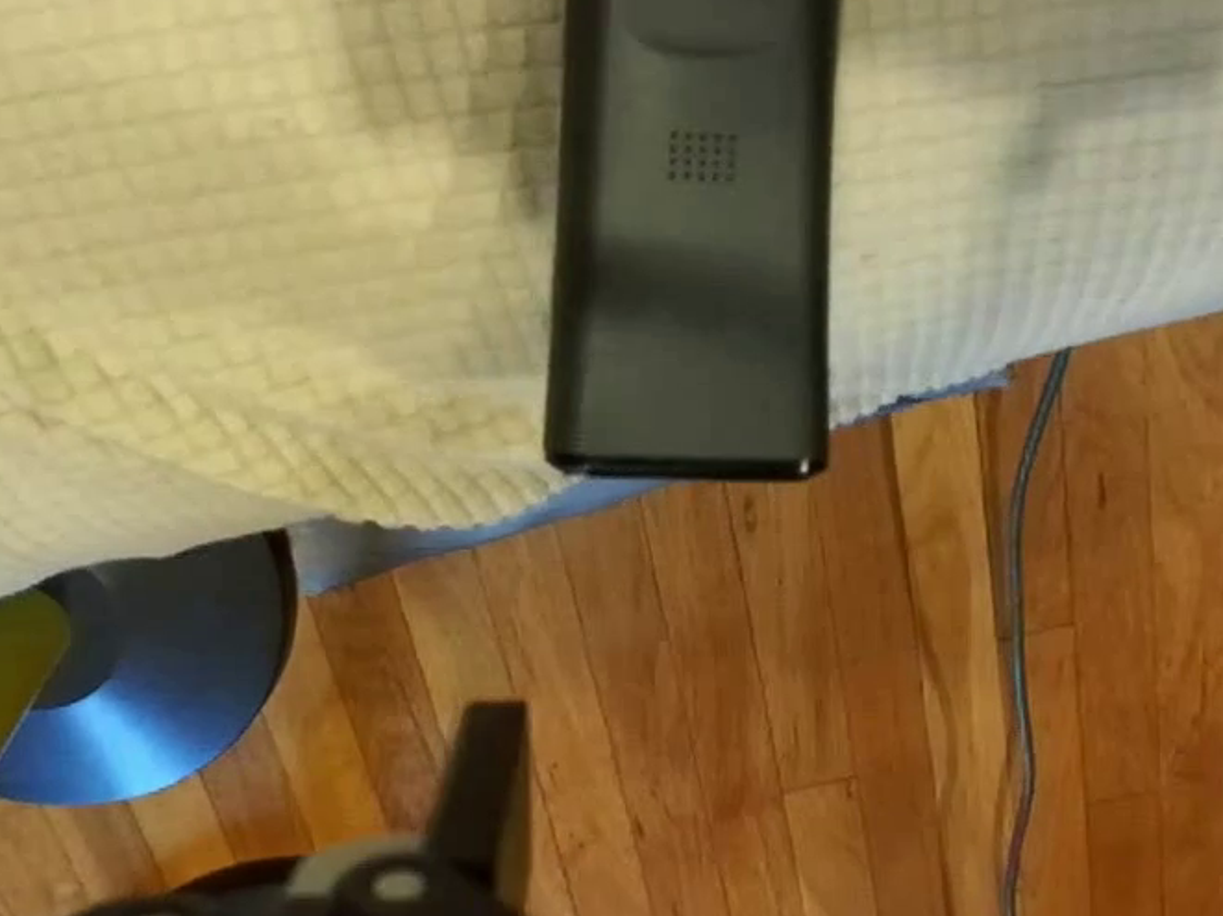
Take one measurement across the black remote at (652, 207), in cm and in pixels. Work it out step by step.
Real size: about 4.8 cm
Edges: (557, 205), (829, 211)
Size in pixels = sqrt((829 - 557)^2 + (211 - 205)^2) = 272 px
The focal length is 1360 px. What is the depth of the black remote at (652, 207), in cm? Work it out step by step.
Depth = focal length * real size / size in pixels = 1360 * 4.8 / 272 = 24.0 cm
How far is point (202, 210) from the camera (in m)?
0.256
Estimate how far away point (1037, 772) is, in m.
1.128
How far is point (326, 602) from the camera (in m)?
0.998
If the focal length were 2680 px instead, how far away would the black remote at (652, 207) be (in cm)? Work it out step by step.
Depth = focal length * real size / size in pixels = 2680 * 4.8 / 272 = 47.3 cm
